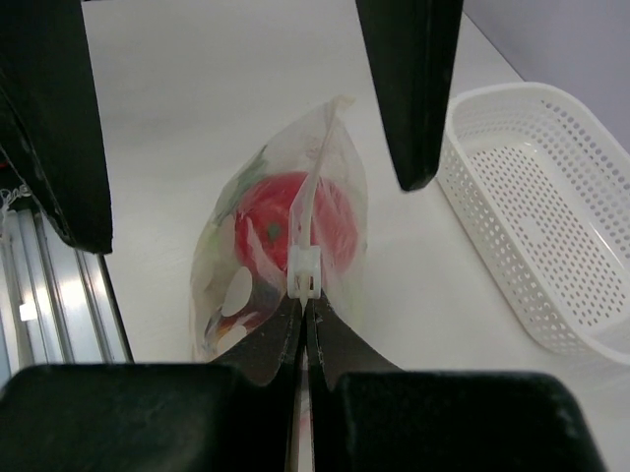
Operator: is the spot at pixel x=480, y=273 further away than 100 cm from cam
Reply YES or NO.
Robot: NO
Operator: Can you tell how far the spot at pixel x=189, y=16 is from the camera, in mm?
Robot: 580 mm
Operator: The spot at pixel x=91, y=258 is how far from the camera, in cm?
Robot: 39.1 cm
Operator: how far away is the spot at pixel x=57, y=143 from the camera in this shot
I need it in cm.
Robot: 7.2 cm
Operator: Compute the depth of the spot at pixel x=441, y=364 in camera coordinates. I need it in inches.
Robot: 16.0 in
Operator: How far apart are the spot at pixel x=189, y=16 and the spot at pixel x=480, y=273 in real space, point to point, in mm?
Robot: 558 mm
